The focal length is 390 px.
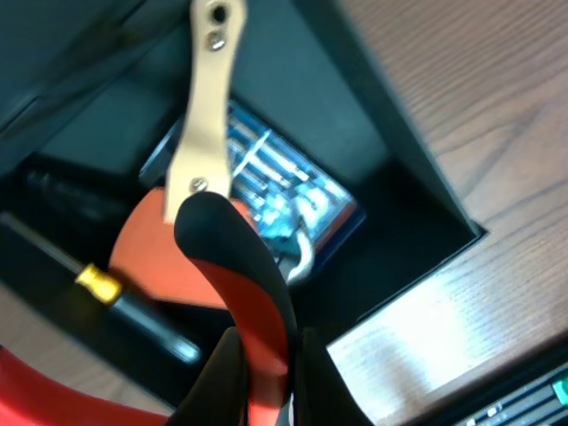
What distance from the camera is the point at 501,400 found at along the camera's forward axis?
332mm

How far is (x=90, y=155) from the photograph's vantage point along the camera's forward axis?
23.4cm

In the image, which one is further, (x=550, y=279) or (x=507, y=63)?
(x=550, y=279)

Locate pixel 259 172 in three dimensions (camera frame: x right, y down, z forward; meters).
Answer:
(-0.015, -0.025, 0.240)

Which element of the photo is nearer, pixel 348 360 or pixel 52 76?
pixel 52 76

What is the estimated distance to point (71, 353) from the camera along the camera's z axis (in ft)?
0.931

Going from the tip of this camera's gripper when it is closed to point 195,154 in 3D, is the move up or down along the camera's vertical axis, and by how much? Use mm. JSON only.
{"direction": "up", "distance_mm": 65}

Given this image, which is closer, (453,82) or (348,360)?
(453,82)

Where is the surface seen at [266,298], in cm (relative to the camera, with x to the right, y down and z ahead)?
(-0.3, 1.7, 7.6)

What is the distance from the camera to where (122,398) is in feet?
0.997

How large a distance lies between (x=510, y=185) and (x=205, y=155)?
0.220 meters

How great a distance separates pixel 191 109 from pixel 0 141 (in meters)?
0.086

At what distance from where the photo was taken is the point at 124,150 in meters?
0.235

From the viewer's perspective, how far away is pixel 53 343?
27.9 centimetres

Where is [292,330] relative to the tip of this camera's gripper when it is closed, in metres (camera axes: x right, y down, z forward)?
(0.005, -0.009, -0.015)

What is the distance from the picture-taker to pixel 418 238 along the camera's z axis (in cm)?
22.4

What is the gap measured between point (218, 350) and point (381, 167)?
20.5 cm

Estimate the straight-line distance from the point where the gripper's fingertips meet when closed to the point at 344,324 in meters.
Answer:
0.124

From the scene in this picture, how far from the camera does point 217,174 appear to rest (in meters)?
0.209

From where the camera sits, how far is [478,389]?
13.62 inches

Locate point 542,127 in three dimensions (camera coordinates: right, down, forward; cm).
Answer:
(17.9, -5.9, 26.7)

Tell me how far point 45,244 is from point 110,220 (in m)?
0.041

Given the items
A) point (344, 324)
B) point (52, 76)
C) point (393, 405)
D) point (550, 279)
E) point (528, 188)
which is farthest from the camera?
point (393, 405)

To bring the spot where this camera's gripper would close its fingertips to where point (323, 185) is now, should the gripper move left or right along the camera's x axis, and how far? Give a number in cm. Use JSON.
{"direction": "right", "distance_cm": 2.8}

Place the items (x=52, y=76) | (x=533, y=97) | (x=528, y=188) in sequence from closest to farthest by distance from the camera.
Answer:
(x=52, y=76) → (x=533, y=97) → (x=528, y=188)

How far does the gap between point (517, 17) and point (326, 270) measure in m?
0.200

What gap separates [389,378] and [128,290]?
0.763 ft
